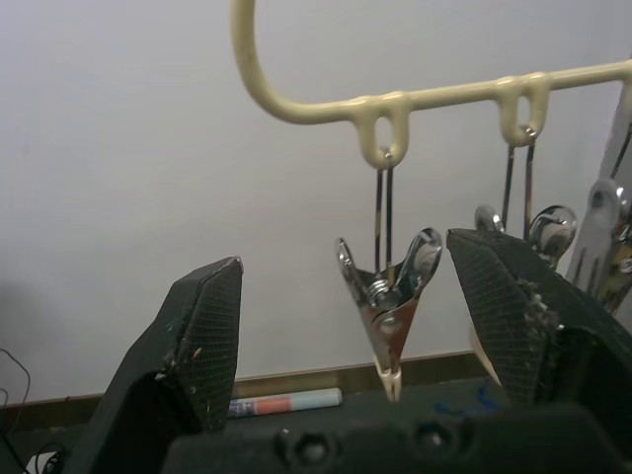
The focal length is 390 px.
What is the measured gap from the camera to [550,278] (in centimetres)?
7.0

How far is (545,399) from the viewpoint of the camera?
6.7cm

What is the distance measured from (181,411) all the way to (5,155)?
3.087 feet

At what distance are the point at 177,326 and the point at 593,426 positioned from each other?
64 millimetres

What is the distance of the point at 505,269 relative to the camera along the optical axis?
0.245ft

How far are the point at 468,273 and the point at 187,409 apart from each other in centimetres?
6.9

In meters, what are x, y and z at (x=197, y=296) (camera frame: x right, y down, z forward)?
(-0.024, 0.012, 0.077)

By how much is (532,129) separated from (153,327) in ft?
0.752

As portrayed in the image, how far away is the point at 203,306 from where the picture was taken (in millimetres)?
78

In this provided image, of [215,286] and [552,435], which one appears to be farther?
[215,286]

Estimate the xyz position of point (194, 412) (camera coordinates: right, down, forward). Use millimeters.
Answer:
(-22, 31, 67)

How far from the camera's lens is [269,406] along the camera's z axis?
3.415ft

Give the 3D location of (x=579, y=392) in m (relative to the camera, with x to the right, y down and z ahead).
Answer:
(0.042, 0.026, 0.064)

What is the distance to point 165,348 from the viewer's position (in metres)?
0.065

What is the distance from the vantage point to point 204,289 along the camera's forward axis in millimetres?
80

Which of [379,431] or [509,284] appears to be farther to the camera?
[509,284]

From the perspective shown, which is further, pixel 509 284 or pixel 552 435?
pixel 509 284

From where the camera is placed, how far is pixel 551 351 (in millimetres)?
63

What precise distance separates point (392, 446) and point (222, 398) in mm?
42

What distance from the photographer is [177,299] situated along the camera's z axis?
7.7cm
